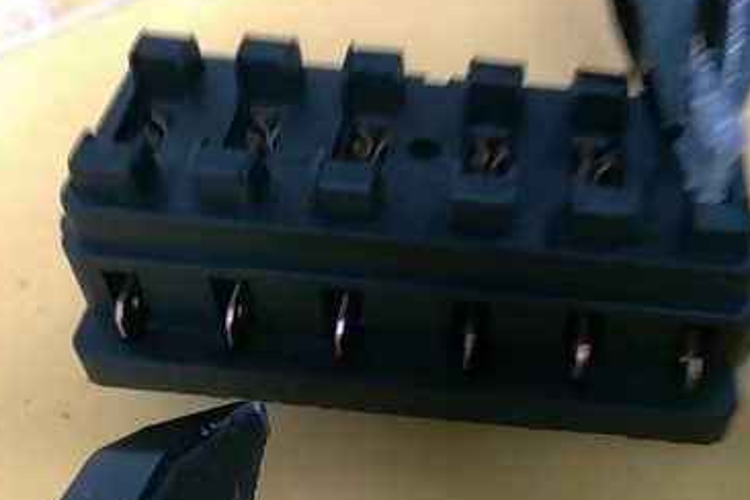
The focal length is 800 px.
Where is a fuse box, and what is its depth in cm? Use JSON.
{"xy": [425, 253], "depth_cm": 10.0}
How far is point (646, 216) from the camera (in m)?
0.10
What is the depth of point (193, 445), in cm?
7.9
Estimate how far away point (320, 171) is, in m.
0.10
